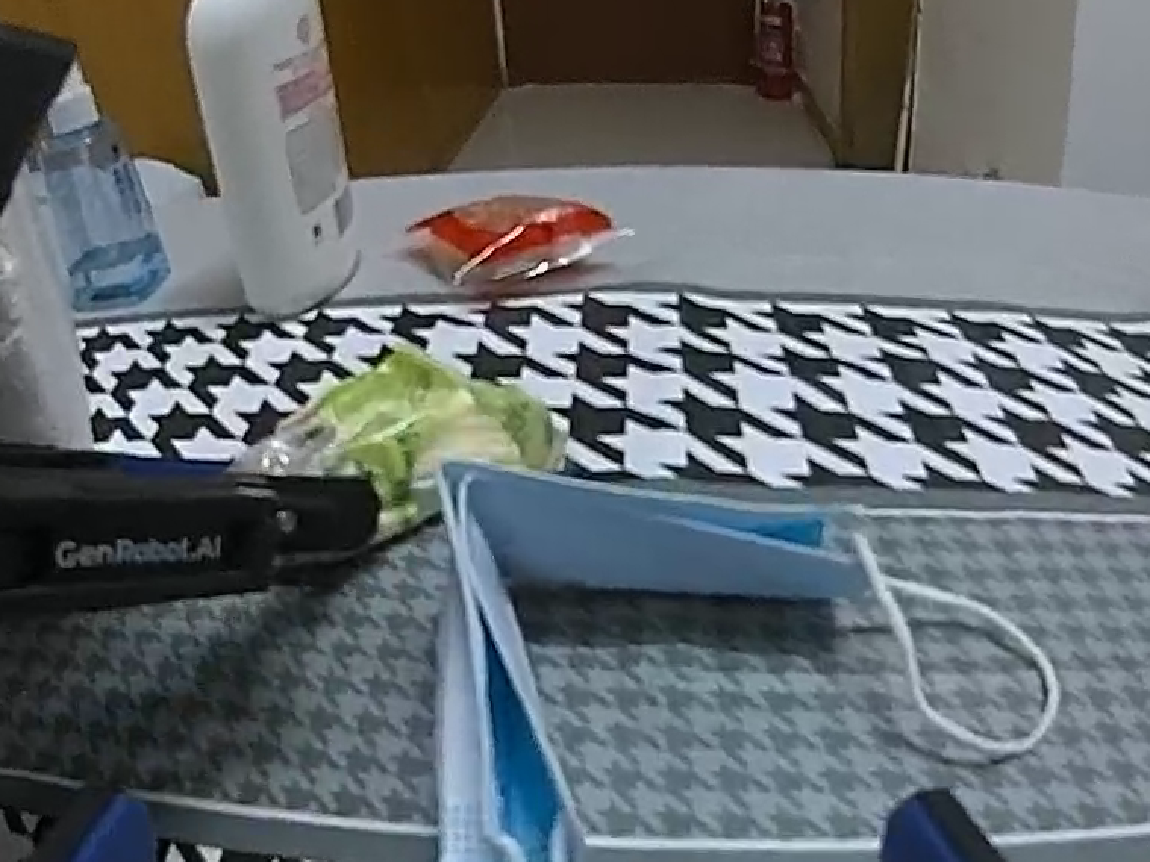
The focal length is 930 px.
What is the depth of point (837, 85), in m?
2.545
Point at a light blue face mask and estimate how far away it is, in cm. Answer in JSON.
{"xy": [543, 530], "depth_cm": 20.6}
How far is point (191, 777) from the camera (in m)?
0.195
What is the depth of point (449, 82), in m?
2.744
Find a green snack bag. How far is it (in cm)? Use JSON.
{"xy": [408, 414], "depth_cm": 24.4}
